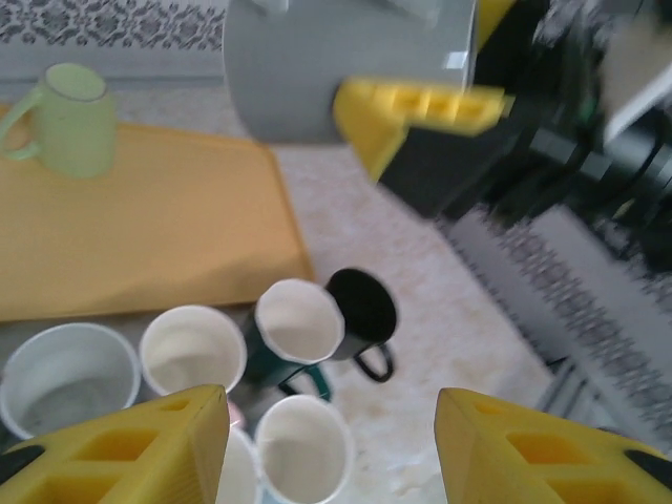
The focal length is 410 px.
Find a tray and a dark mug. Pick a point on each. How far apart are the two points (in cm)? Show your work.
Tray: pixel (190, 223), depth ≈ 51.0 cm
Dark mug: pixel (364, 301), depth ≈ 47.9 cm
Difference across the image ≈ 23.2 cm
Depth difference = 51.0 − 47.9 = 3.1 cm
Total distance = √(difference across the image² + depth difference²) = √(23.2² + 3.1²) = 23.4 cm
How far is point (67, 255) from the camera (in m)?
0.417
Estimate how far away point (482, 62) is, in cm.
21.2
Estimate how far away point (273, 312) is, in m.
0.403
